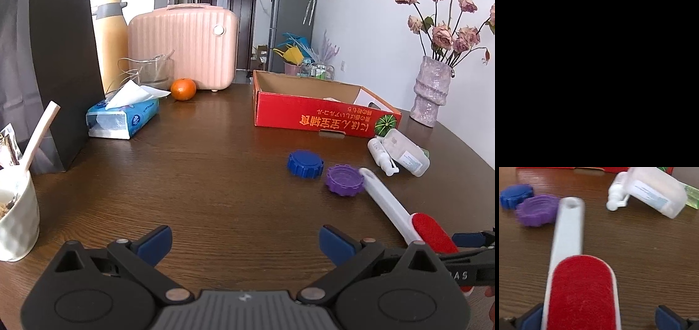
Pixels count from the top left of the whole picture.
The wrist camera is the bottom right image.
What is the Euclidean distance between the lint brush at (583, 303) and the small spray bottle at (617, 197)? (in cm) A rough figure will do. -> 18 cm
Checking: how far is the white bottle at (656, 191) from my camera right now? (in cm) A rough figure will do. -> It's roughly 25 cm from the lens.
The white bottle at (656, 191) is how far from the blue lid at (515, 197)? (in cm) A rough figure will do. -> Approximately 19 cm.
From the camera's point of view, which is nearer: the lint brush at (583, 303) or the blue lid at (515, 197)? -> Looks like the lint brush.
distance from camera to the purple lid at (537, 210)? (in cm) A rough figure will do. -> It's about 24 cm away.
